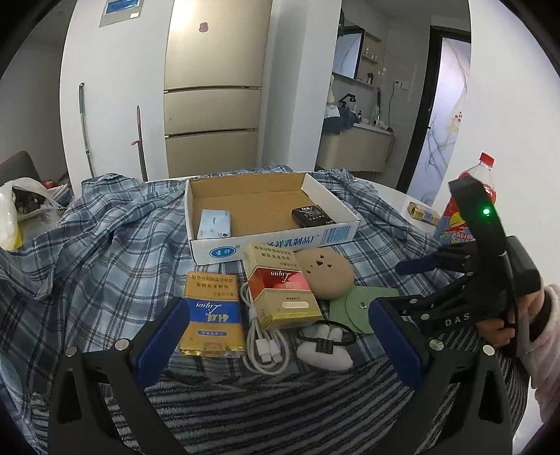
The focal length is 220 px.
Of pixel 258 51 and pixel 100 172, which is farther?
pixel 100 172

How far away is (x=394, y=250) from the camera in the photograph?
31.7 centimetres

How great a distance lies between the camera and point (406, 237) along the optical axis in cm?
31.5

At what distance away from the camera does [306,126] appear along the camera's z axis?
4.243 ft

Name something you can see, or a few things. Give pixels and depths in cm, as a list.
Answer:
- white desk (391, 196): 52.6 cm

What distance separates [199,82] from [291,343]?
114.3 cm

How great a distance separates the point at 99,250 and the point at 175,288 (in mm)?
146

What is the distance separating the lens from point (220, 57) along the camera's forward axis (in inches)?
30.00

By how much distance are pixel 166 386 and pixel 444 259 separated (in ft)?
0.93

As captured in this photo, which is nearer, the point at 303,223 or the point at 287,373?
the point at 287,373

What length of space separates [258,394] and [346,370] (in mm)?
76

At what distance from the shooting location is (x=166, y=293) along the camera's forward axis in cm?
19.6

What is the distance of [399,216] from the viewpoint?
1.170ft

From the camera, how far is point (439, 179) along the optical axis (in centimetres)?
149.8

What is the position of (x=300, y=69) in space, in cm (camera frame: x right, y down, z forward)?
(12.3, -102.1, 102.4)

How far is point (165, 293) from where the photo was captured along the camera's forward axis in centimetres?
19.5

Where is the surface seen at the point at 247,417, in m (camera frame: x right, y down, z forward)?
(-0.021, 0.120, 0.103)
